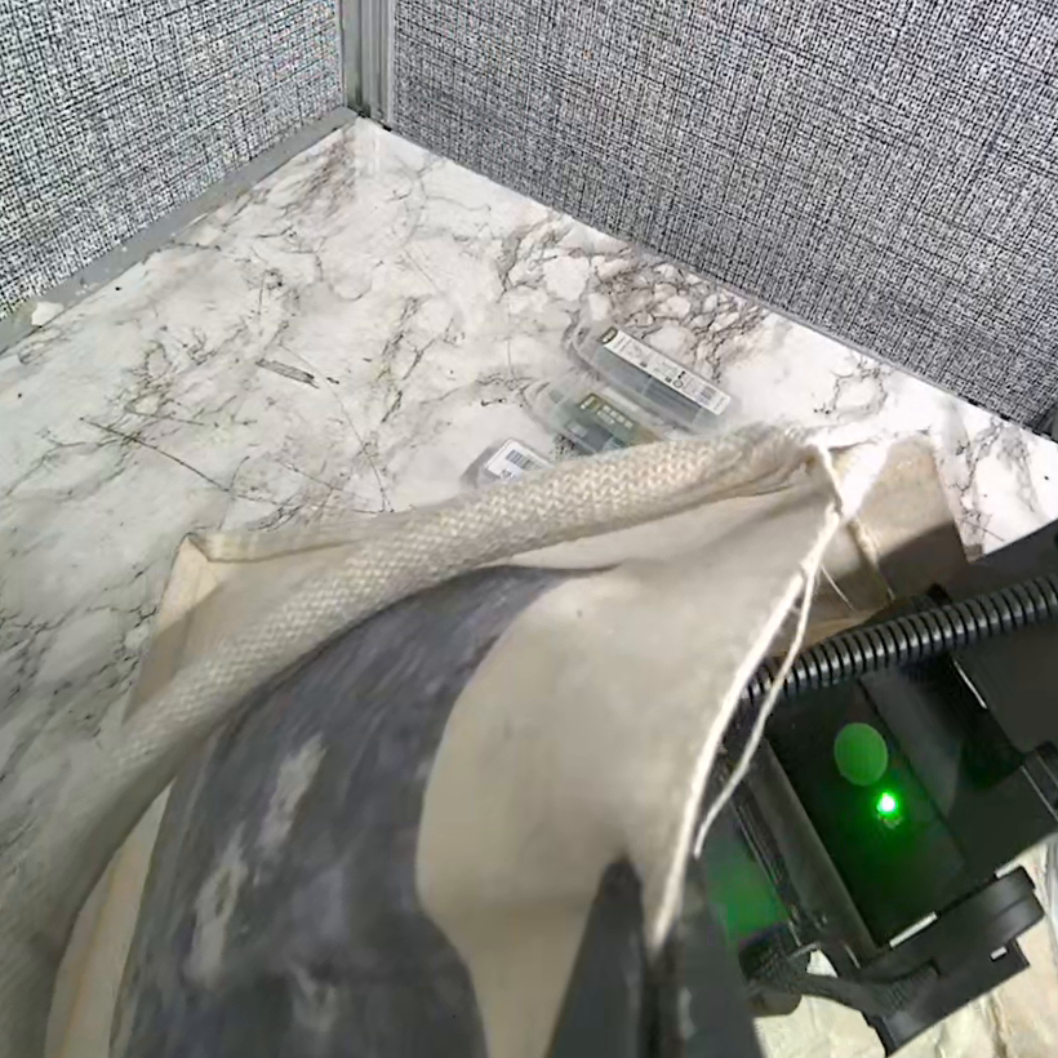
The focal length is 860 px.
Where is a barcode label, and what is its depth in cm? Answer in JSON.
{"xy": [625, 347], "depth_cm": 67.5}
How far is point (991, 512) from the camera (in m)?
0.64
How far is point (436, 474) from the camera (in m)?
0.56
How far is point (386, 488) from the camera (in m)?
0.54
